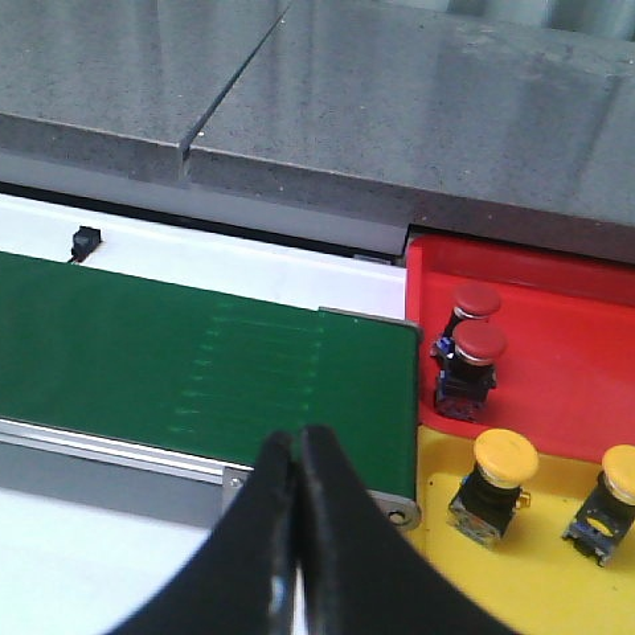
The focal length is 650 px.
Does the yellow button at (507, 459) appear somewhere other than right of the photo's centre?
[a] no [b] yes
a
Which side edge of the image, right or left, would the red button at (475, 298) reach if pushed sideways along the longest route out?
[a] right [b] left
b
